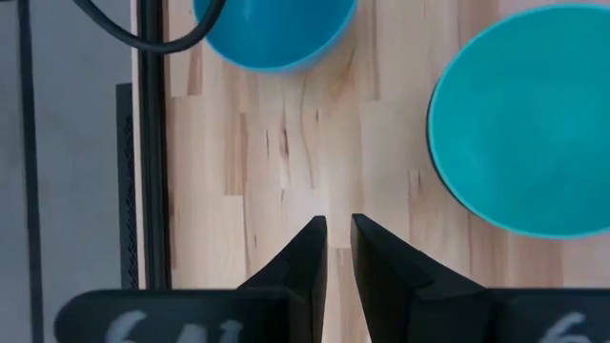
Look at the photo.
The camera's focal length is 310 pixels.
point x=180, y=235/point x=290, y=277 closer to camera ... point x=290, y=277
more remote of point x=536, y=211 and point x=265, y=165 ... point x=265, y=165
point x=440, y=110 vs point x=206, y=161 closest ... point x=440, y=110
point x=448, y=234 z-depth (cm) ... 29.6
